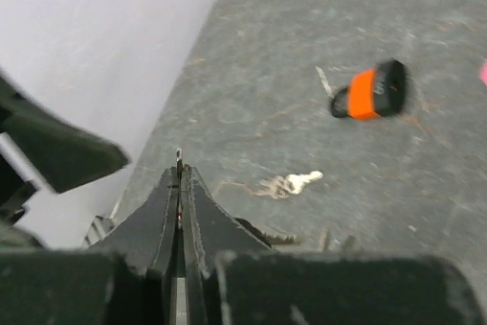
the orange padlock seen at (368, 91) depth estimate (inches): 13.6
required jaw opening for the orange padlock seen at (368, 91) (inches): 1.7
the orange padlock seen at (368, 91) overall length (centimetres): 7.0
